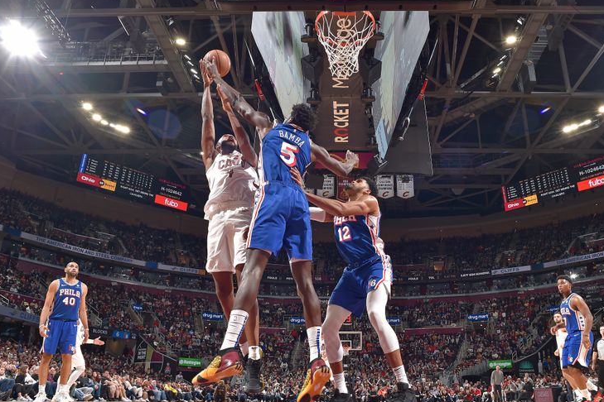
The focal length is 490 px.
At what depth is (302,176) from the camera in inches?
168

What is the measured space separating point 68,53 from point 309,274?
16889 millimetres

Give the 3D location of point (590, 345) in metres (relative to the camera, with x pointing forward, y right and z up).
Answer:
(7.76, 4.57, -2.29)

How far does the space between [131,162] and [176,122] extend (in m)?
7.59

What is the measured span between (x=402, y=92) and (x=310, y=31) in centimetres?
296

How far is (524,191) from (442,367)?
34.8 feet

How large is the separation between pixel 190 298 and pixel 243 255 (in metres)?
28.9

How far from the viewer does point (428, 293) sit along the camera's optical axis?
3382 centimetres

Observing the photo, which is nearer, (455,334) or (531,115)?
(531,115)

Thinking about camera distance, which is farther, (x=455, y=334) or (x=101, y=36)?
(x=455, y=334)

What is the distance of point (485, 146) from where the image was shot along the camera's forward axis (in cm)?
2247

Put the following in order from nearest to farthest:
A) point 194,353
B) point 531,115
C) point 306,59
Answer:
1. point 306,59
2. point 531,115
3. point 194,353

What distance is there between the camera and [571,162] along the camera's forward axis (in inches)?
1130

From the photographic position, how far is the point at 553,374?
2186 cm

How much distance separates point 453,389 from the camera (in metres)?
24.3

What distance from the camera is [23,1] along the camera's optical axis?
13575 millimetres

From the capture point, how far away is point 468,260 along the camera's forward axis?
3370 cm

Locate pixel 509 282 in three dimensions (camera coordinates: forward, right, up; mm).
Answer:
(31819, 13494, -5296)

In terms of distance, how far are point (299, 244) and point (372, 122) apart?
8515mm

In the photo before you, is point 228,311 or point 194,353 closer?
point 228,311

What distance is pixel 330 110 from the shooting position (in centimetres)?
1180

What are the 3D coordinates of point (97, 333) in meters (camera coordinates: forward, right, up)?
(24.65, -10.28, -6.68)

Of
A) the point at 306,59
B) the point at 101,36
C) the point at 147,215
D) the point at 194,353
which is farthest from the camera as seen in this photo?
the point at 147,215
